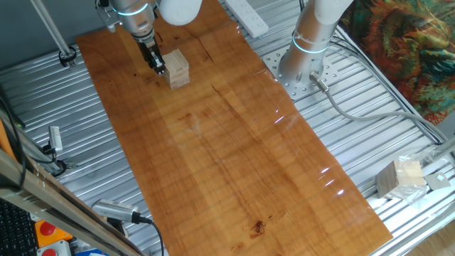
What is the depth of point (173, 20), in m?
0.790
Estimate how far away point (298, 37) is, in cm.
106.6
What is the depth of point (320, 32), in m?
0.996
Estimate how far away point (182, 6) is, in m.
0.762
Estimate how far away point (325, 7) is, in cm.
90.0
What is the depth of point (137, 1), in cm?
83.8
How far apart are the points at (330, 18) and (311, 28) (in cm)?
6.7
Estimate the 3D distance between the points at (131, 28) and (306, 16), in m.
0.514
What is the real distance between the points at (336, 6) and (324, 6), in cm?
3.7
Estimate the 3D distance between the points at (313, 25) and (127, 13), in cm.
53.4
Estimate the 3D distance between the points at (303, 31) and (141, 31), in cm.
49.1
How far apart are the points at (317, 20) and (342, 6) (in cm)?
7.6
